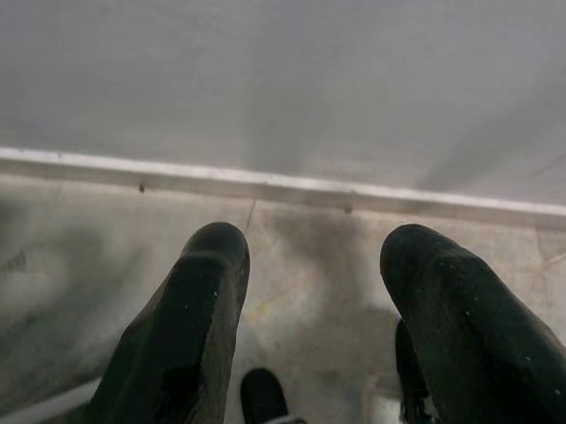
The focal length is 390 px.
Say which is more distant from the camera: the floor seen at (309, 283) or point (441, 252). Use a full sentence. Comparing point (441, 252) and the floor seen at (309, 283), the more distant object is the floor seen at (309, 283).
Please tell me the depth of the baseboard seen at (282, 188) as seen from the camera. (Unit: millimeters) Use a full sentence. The camera sees the baseboard seen at (282, 188) at a depth of 647 mm.
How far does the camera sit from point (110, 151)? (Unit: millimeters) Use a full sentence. The estimated depth of point (110, 151) from the camera is 609 mm.
